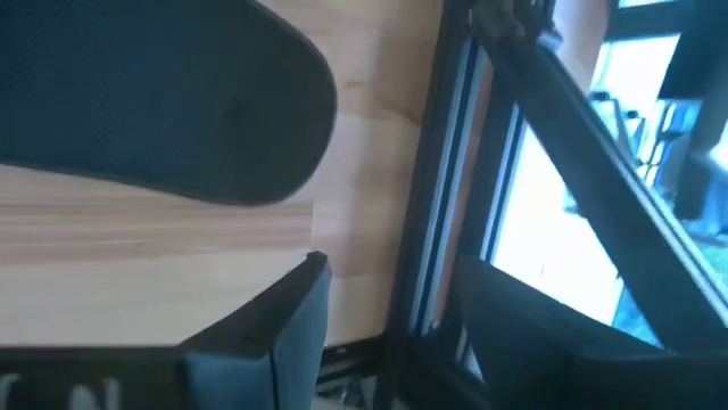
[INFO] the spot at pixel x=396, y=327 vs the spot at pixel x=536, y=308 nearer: The spot at pixel x=536, y=308.
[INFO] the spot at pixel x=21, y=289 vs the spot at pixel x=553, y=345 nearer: The spot at pixel x=553, y=345.
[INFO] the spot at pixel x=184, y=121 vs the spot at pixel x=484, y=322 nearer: The spot at pixel x=484, y=322.
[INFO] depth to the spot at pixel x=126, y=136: 5.5 inches.
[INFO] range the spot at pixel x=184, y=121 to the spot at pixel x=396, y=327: 6.9 inches.
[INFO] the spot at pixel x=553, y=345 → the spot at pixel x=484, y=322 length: 1.0 inches.
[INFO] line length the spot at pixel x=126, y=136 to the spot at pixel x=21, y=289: 2.8 inches.
